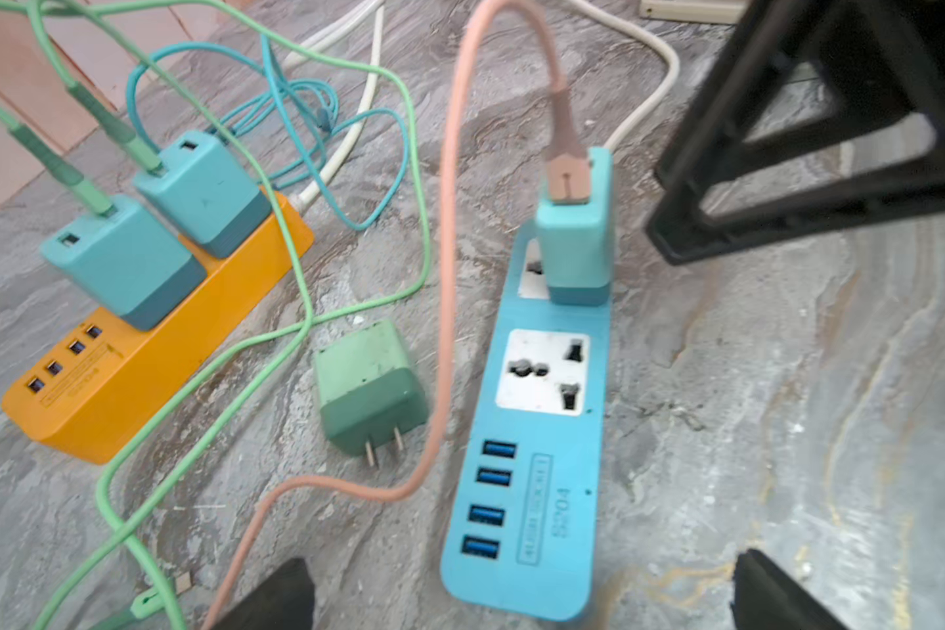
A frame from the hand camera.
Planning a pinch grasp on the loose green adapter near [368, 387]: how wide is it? Measured across, the loose green adapter near [368, 387] comes to 4.1cm.
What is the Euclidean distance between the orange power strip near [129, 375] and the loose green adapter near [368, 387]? The 3D distance between the orange power strip near [129, 375] and the loose green adapter near [368, 387] comes to 12.2cm.
